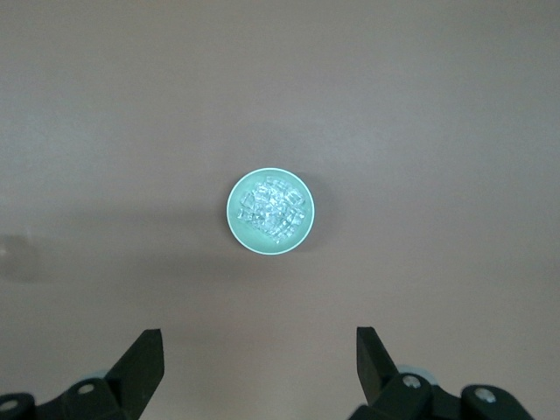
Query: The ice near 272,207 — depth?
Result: 21.4 in
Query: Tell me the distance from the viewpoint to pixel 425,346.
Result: 23.4 in
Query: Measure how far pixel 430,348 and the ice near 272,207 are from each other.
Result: 14.8 in
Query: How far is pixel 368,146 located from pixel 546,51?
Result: 12.5 in
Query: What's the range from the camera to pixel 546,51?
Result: 21.1 in
